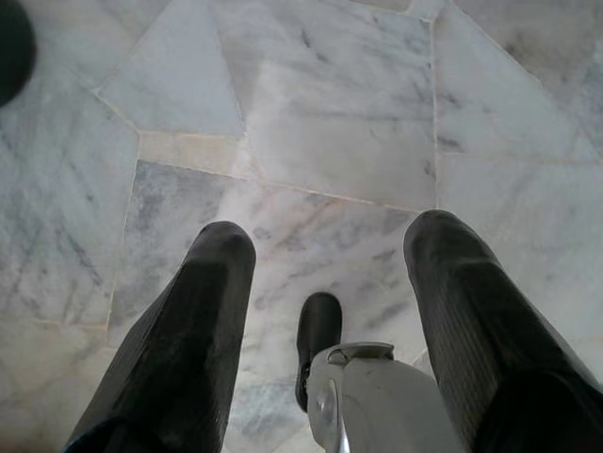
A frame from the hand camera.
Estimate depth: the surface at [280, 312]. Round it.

64 cm

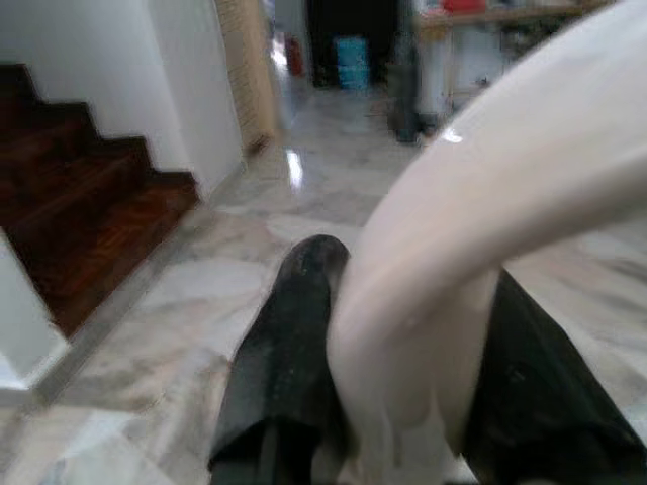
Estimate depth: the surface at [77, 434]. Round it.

99 cm

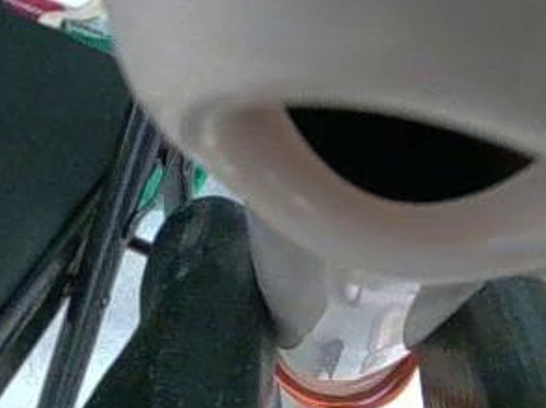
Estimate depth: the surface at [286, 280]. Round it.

7 cm

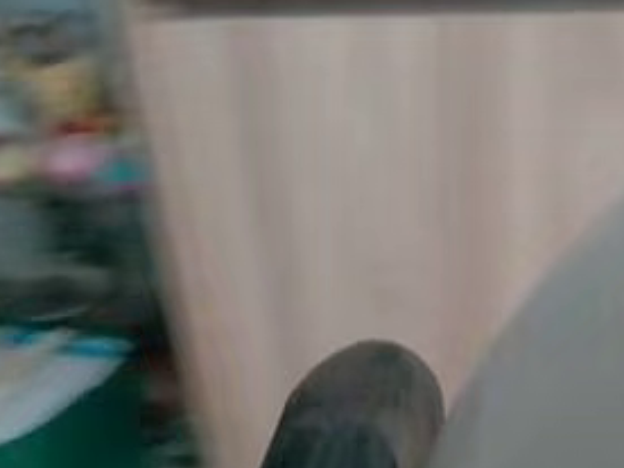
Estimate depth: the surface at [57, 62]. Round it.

109 cm

